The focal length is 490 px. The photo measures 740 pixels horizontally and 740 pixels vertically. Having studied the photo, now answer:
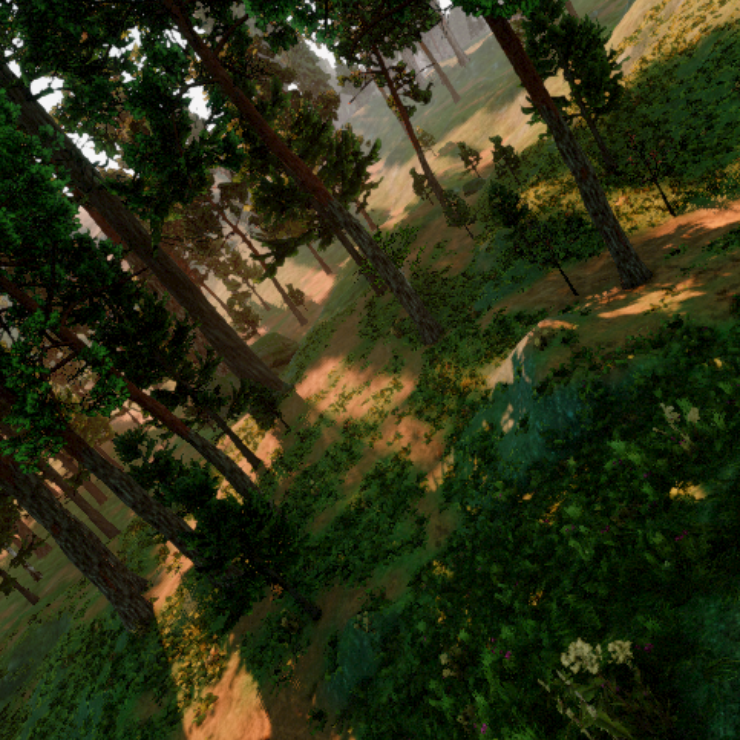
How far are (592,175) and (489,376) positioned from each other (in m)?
7.99

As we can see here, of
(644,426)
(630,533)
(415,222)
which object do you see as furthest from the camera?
(415,222)

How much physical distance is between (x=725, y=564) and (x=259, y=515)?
1312cm

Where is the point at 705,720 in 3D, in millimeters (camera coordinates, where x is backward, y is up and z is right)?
(-2858, -1954, 1892)

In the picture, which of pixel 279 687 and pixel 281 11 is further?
pixel 279 687

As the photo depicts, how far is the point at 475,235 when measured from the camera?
31895mm

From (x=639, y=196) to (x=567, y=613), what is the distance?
18654 millimetres

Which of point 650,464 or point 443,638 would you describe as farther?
point 443,638

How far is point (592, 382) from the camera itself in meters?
12.0

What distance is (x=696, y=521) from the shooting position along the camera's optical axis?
4.68 meters

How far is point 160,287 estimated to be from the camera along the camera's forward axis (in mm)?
39598

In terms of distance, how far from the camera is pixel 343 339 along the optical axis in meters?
33.2

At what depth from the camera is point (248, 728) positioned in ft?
47.4

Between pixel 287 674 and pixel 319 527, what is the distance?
522 centimetres

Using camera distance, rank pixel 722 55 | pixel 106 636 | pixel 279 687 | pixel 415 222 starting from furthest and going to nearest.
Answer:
pixel 415 222 > pixel 106 636 > pixel 722 55 > pixel 279 687

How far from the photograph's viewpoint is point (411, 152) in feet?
219

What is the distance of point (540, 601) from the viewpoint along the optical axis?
7520 mm

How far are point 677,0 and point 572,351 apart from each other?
25.9m

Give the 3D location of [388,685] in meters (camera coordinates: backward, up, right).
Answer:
(-12.66, -7.59, 0.49)

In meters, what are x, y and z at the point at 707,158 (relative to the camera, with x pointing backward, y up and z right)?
(-17.18, 7.96, 12.68)

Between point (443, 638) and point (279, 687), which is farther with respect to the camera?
point (279, 687)

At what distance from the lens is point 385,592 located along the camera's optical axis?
14.8 m

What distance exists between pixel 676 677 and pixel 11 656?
1399 inches
